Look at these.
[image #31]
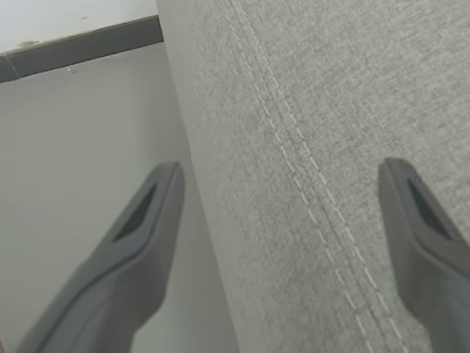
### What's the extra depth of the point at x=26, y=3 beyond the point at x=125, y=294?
60.4 cm

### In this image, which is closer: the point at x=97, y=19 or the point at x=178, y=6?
The point at x=178, y=6

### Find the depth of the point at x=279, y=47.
18.5 cm

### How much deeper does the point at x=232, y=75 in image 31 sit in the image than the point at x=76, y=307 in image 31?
13.0 cm

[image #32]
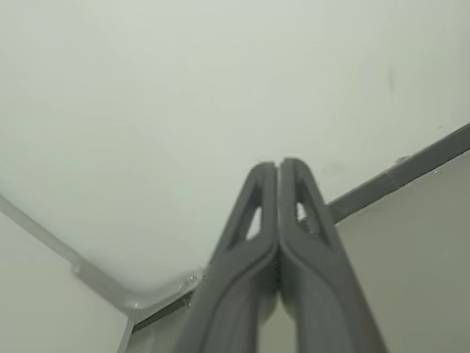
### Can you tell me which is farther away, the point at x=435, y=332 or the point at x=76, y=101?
The point at x=76, y=101

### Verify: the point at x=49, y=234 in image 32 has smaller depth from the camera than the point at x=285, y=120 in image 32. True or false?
False

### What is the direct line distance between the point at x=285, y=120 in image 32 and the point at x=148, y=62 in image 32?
25.6 cm

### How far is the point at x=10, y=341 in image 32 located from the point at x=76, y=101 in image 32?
45.0 cm

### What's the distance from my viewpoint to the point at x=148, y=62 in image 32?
83.1 cm

